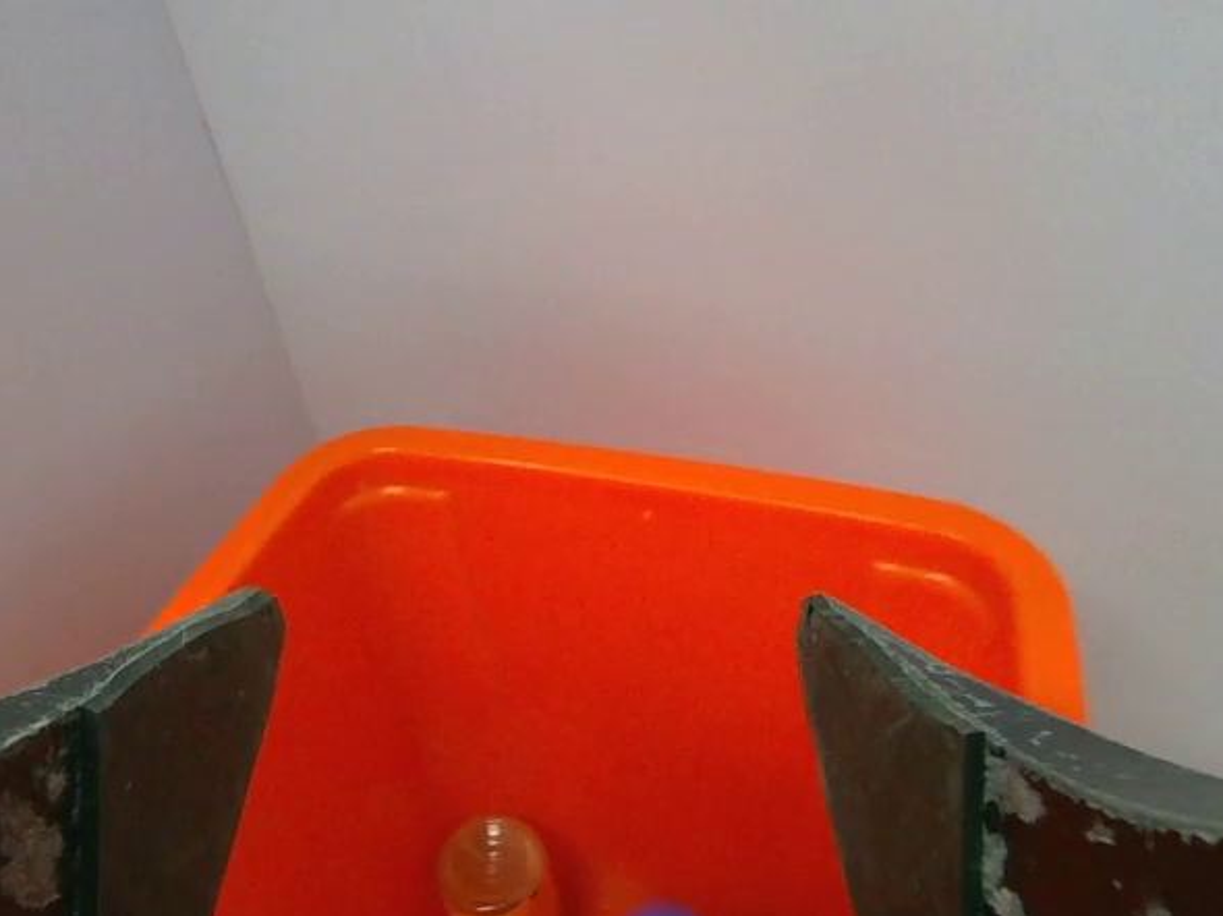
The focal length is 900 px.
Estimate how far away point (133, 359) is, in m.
0.413
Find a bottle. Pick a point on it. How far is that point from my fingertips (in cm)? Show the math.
Where the fingertips would meet: pixel (537, 608), depth ~ 14.9 cm
Bottle: pixel (494, 871), depth ~ 50.1 cm
Ahead = object depth - fingertip depth = 50.1 - 14.9 = 35.2 cm
Right of the fingertips ~ -3.9 cm
Down from the fingertips ~ 18.9 cm
Total distance = sqrt(ahead**2 + right**2 + down**2) = sqrt(35.2**2 + (-3.9)**2 + 18.9**2) = 40.1 cm
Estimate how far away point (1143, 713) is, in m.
0.473
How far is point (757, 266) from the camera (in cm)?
39.5
